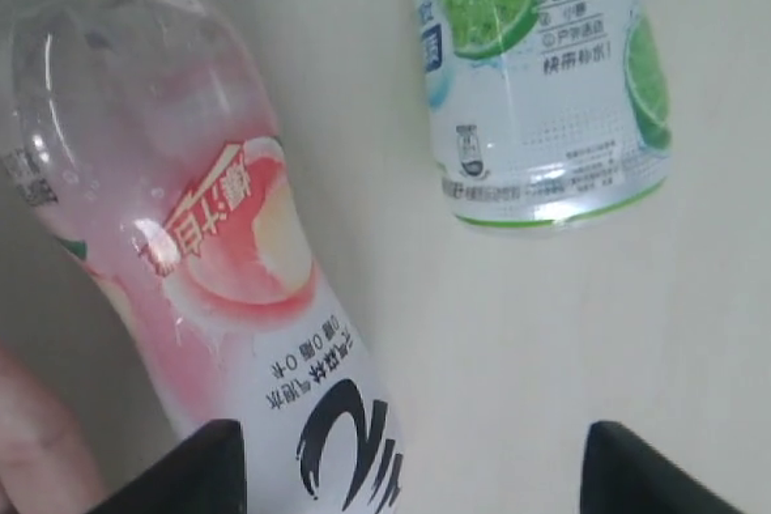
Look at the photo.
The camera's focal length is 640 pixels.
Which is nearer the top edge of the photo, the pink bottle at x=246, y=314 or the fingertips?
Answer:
The pink bottle at x=246, y=314 is closer to the top edge than the fingertips.
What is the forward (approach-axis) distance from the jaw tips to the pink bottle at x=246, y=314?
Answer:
About 5.3 centimeters, forward only.
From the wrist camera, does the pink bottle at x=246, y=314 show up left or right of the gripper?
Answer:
Hmm, left.
